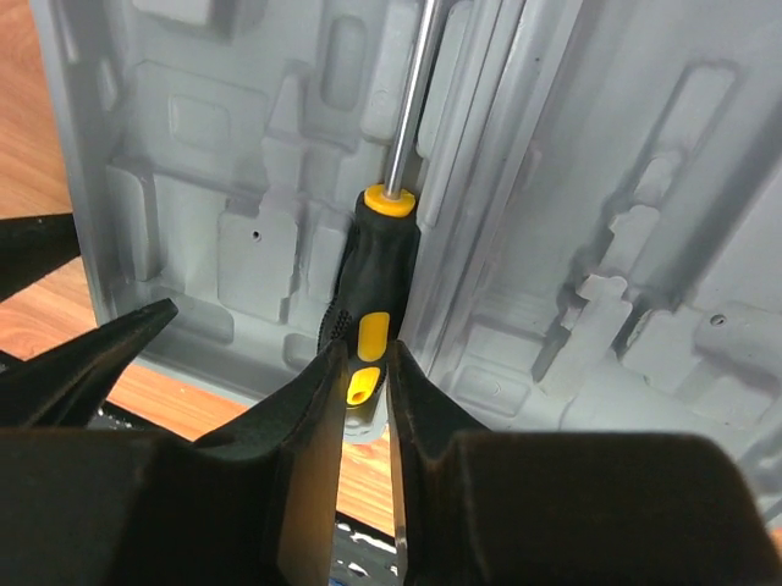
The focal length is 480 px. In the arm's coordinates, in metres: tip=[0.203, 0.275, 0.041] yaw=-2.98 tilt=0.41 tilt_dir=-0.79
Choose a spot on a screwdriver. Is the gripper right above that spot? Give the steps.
Screwdriver: pixel (364, 314)
Where the gripper would land: (368, 348)
Gap right in the picture ≈ -0.002 m
Gap up in the picture ≈ 0.012 m
Picture right, in the arm's axes = (cos(yaw), sin(yaw)) = (cos(-2.98), sin(-2.98)) = (-0.987, -0.161)
Picture up, in the arm's axes = (-sin(yaw), cos(yaw)) = (0.161, -0.987)
Move = gap right * picture right + gap up * picture up = -0.002 * (-0.987, -0.161) + 0.012 * (0.161, -0.987) = (0.004, -0.012) m
New position = tip + move = (0.203, 0.275) + (0.004, -0.012) = (0.207, 0.263) m
Length of the move = sqrt(0.004^2 + (-0.012)^2) = 0.013 m
Lined up (within 0.02 m)? 0.013 < 0.02, so yes
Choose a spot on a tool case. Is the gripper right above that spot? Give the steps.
Tool case: pixel (595, 170)
Where the gripper would land: (368, 348)
Gap right in the picture ≈ 0.059 m
Gap up in the picture ≈ 0.055 m
Picture right, in the arm's axes = (cos(yaw), sin(yaw)) = (cos(-2.98), sin(-2.98)) = (-0.987, -0.161)
Picture up, in the arm's axes = (-sin(yaw), cos(yaw)) = (0.161, -0.987)
Move = gap right * picture right + gap up * picture up = 0.059 * (-0.987, -0.161) + 0.055 * (0.161, -0.987) = (-0.049, -0.064) m
New position = tip + move = (0.203, 0.275) + (-0.049, -0.064) = (0.154, 0.211) m
Length of the move = sqrt((-0.049)^2 + (-0.064)^2) = 0.081 m
Lined up (within 0.02 m)? 0.081 >= 0.02, so no
